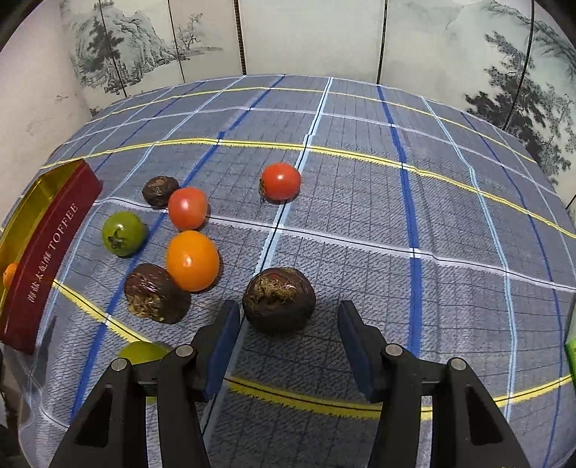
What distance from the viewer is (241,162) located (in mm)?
223

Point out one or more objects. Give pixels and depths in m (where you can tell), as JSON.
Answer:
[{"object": "orange tomato", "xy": [192, 260], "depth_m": 0.123}, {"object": "painted folding screen", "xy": [308, 31]}]

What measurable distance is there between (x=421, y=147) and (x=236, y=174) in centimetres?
22.6

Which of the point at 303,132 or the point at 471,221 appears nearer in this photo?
the point at 471,221

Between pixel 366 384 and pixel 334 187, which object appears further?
pixel 334 187

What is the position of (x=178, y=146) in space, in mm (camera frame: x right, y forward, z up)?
(-139, 256, 112)

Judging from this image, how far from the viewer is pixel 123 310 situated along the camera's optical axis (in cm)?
13.1

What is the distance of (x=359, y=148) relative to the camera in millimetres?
233

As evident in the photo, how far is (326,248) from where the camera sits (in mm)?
158

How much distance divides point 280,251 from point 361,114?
0.258 m

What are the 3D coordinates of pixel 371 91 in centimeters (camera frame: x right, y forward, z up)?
(16.4, 37.2, 28.3)

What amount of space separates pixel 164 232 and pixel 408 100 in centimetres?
46.9

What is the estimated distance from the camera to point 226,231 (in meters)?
0.170

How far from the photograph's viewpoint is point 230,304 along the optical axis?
105 mm

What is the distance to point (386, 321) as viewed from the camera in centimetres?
12.4

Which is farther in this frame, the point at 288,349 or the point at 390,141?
the point at 390,141

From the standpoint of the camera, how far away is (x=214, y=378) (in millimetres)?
67

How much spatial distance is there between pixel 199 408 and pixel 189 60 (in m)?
1.257
